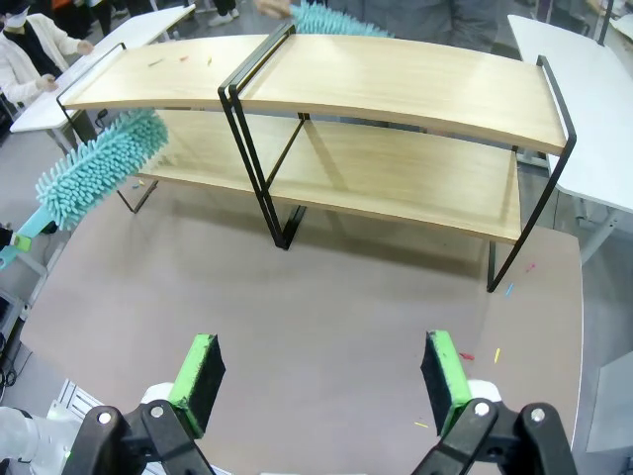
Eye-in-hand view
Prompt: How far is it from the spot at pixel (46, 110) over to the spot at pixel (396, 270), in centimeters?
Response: 174.7 cm

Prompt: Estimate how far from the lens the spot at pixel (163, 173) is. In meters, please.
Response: 0.633 m

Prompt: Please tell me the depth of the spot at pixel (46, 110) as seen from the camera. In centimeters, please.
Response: 130.2 cm

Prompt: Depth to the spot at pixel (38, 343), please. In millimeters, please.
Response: 637 mm

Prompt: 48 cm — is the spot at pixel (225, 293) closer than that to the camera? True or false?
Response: false

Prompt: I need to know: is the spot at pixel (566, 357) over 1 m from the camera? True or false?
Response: false

